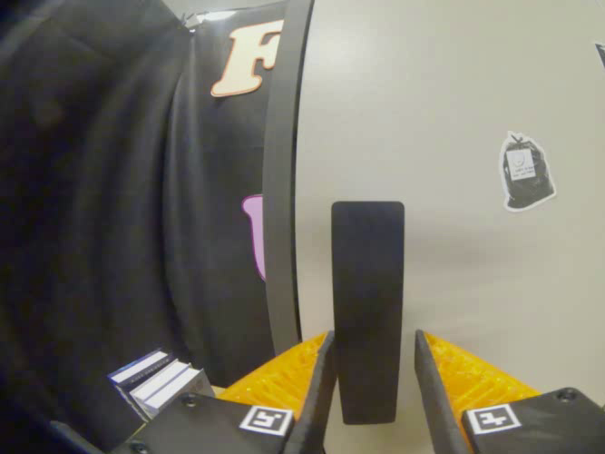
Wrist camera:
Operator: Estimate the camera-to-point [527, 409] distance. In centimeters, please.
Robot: approximately 5.1 centimeters
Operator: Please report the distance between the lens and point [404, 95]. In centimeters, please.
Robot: approximately 14.5 centimeters
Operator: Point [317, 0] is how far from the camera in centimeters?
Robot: approximately 15.1 centimeters
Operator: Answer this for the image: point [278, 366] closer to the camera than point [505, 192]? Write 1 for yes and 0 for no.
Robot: 1
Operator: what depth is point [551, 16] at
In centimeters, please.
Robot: approximately 12.2 centimeters
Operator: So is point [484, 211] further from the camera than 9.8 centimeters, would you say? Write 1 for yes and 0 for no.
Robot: 1
